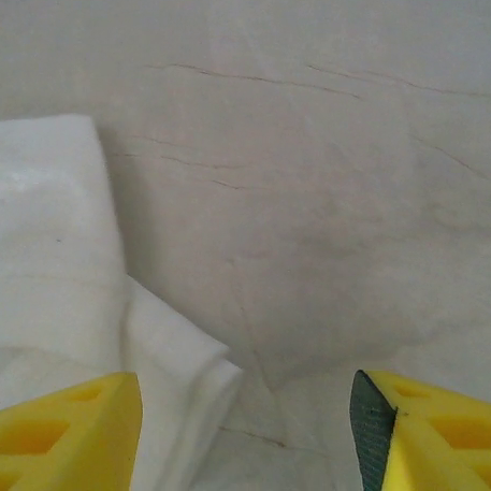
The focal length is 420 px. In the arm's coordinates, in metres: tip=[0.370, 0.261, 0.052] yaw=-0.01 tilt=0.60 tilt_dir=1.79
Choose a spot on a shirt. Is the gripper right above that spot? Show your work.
Shirt: pixel (19, 255)
Spot straight below the gripper: (264, 363)
Gap right in the picture ≈ -0.072 m
Gap up in the picture ≈ 0.034 m
Picture right, in the arm's axes = (cos(yaw), sin(yaw)) = (cos(-0.01), sin(-0.01)) = (1.000, -0.010)
Picture up, in the arm's axes = (-sin(yaw), cos(yaw)) = (0.010, 1.000)
Move = gap right × picture right + gap up × picture up = -0.072 × (1.000, -0.010) + 0.034 × (0.010, 1.000) = (-0.072, 0.035) m
New position = tip + move = (0.370, 0.261) + (-0.072, 0.035) = (0.298, 0.296) m
Length of the move = √((-0.072)² + 0.035²) = 0.080 m
Lined up (within 0.02 m)? 0.080 ≥ 0.02, so no
